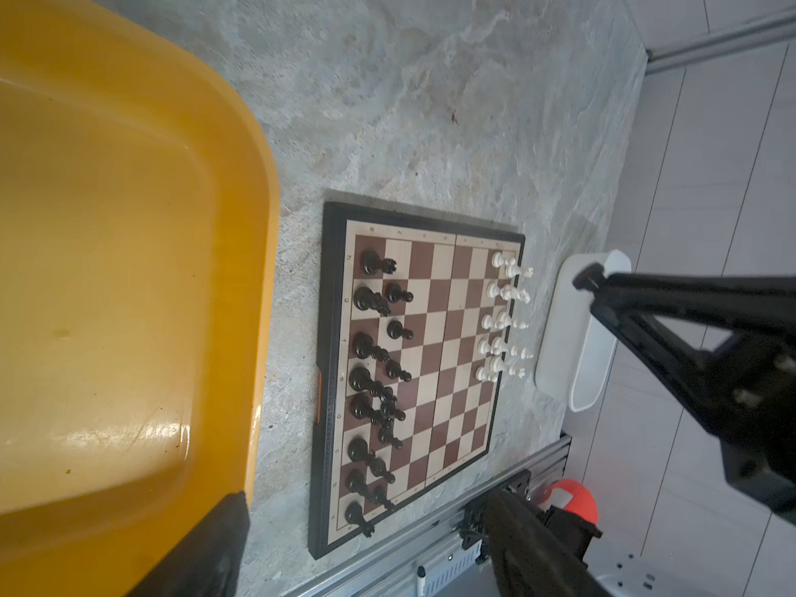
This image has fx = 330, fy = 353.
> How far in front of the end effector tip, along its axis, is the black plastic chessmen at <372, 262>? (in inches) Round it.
8 inches.
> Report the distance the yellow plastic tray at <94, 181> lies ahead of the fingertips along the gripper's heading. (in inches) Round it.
5 inches.
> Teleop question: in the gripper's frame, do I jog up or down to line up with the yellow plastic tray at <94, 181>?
Up.
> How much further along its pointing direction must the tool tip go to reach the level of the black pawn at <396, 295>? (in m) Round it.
0.21 meters.
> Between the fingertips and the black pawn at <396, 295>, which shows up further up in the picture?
The black pawn at <396, 295> is further up in the picture.
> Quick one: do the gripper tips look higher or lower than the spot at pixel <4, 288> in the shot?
In the shot, the gripper tips appear lower than the spot at pixel <4, 288>.
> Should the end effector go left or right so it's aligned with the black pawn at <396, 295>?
Right.
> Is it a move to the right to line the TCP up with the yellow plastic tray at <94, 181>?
No.
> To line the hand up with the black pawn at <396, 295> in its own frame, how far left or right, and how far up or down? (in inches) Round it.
Right by 1 inch; down by 1 inch.
